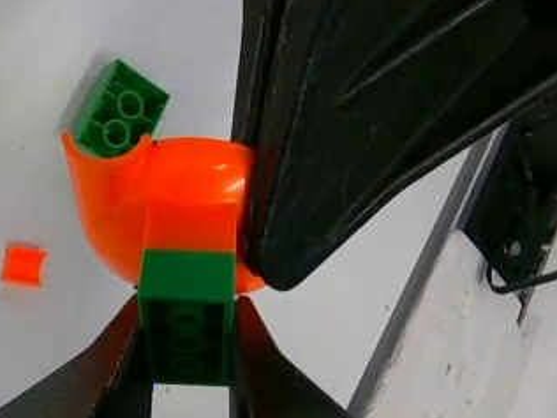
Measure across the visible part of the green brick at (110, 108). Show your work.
Actual size ≈ 3.5 cm
Edges: (87, 97), (153, 130)
Apparent size = sqrt((153 - 87)^2 + (130 - 97)^2) = 74 px
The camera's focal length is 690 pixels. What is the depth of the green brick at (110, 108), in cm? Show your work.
Depth = focal length * actual size / apparent size = 690 * 3.5 / 74 = 32.6 cm
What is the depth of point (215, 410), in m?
0.085
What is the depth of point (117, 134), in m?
0.325
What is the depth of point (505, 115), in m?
0.128
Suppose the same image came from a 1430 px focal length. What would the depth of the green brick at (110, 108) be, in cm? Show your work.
Depth = focal length * actual size / apparent size = 1430 * 3.5 / 74 = 67.6 cm
